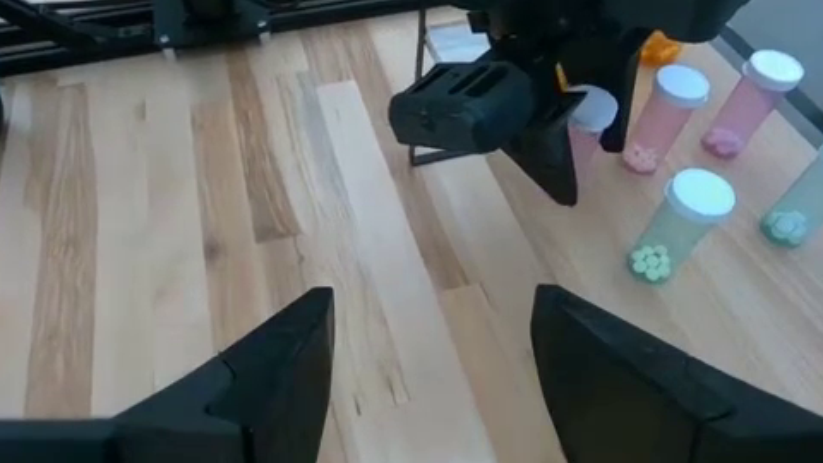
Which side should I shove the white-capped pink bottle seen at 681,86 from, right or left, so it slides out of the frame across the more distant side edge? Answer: right
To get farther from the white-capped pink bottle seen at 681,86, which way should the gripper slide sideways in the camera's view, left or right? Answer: left
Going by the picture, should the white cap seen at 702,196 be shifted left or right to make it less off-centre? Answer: left
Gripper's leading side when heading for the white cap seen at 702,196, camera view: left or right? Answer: right
